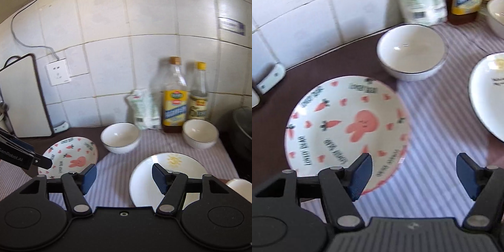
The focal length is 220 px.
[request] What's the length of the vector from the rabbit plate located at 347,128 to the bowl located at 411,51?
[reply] 7.4 inches
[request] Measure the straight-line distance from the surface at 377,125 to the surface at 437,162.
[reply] 4.4 inches
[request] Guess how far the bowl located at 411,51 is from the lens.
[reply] 15.9 inches
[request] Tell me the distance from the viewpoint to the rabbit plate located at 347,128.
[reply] 14.4 inches
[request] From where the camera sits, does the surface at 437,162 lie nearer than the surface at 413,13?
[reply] Yes
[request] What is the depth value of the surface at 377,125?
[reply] 14.1 inches
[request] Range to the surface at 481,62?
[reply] 14.2 inches
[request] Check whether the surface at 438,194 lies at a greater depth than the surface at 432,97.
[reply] No
